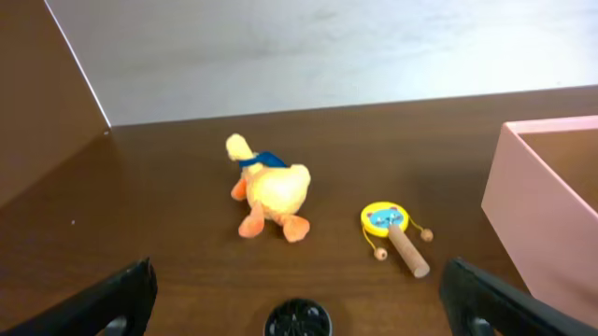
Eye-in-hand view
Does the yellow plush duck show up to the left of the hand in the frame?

Yes.

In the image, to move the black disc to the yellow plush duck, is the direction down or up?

Up.

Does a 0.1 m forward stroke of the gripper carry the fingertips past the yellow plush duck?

No.

